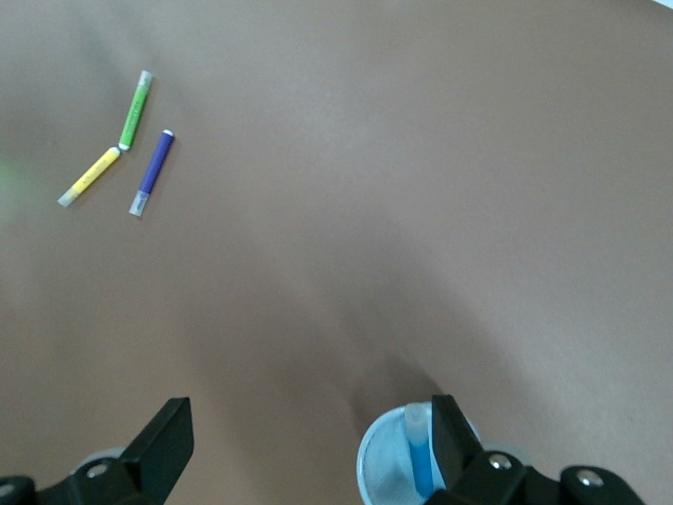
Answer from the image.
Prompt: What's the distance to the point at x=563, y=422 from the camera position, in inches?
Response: Somewhere near 13.2 inches.

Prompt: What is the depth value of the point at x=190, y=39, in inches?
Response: About 25.0 inches from the camera.

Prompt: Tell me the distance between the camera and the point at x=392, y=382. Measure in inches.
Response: I'd estimate 15.6 inches.

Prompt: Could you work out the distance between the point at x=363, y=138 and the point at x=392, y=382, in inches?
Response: It's about 10.7 inches.

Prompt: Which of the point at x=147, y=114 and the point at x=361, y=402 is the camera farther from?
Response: the point at x=147, y=114

